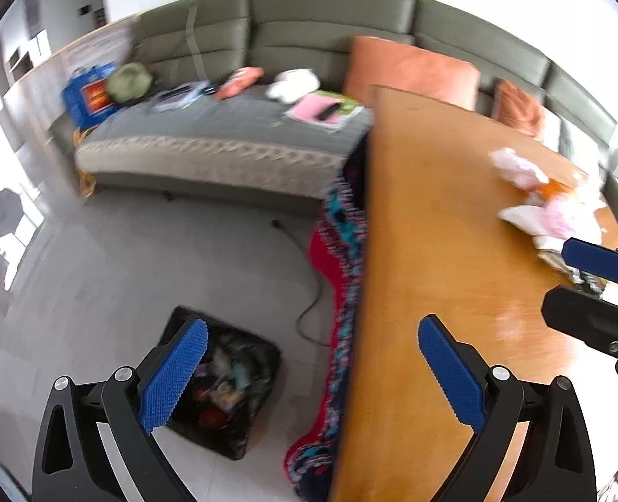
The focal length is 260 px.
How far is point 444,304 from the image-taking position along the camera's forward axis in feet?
0.657

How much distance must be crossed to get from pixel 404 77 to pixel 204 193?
2.939 ft

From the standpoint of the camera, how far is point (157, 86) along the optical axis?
3.301 feet

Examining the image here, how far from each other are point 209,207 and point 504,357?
46.69 inches

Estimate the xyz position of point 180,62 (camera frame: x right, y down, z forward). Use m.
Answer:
(-0.662, -0.961, 0.944)

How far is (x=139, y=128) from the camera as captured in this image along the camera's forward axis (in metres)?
0.802

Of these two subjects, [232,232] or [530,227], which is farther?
[232,232]

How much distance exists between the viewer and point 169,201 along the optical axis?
3.770ft

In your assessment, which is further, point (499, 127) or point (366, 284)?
point (499, 127)

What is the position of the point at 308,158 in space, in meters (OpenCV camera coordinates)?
(-0.003, -0.260, 0.704)

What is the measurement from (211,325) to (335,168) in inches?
21.60

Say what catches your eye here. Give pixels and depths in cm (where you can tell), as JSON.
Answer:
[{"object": "cable", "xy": [319, 290]}, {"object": "black bin", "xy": [229, 388], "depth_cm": 68.6}, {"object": "red patterned cloth", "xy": [338, 304]}, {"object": "grey sofa", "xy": [229, 144], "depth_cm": 72.6}]

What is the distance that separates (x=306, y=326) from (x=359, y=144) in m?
0.600

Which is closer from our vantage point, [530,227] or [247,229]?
[530,227]

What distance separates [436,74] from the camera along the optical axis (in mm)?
754

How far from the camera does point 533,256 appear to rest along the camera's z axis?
231 mm

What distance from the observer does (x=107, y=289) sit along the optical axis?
887 mm

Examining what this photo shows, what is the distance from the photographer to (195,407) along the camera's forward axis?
0.637 meters
